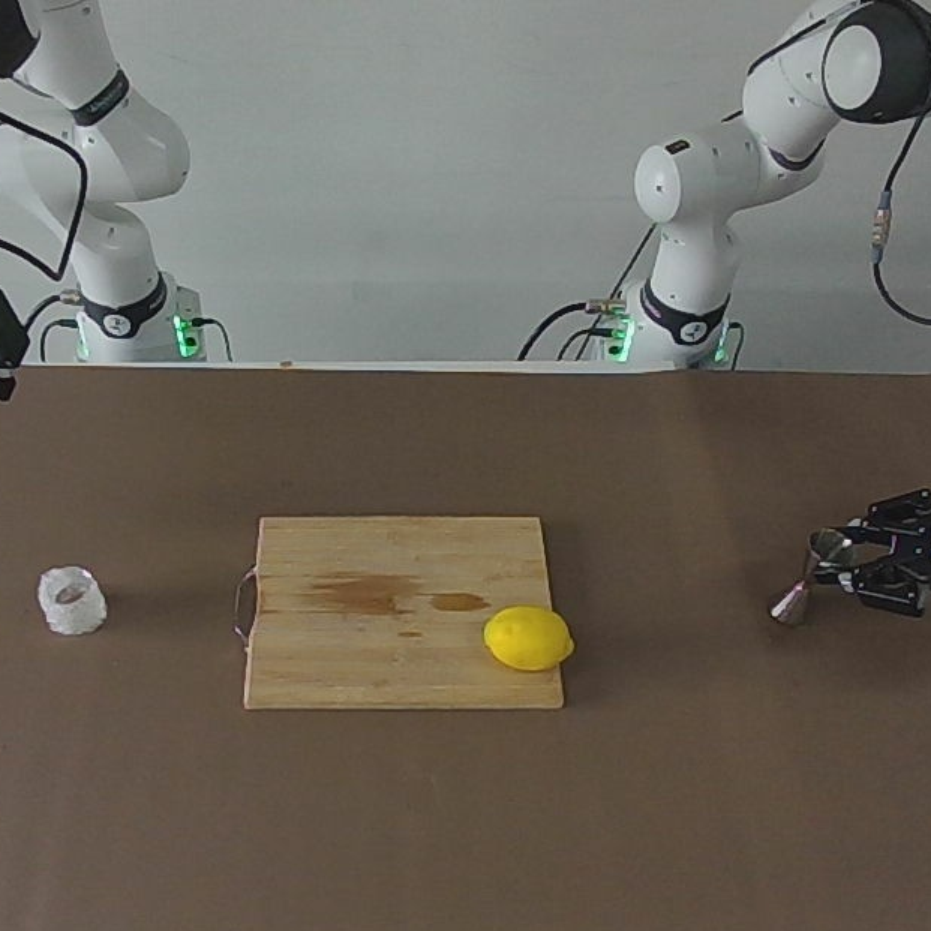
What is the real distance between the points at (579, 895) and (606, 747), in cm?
15.3
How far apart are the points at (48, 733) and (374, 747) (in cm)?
33.1
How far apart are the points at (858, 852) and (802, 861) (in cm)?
5.7
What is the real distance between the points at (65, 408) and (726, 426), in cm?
86.0
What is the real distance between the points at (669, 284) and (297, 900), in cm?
93.6
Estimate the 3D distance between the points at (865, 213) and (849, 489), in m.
0.945
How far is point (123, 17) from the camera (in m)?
1.471
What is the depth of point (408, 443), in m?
1.176
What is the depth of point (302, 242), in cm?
182.9
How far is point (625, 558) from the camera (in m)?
1.073
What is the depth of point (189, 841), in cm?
87.4
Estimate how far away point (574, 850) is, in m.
0.871
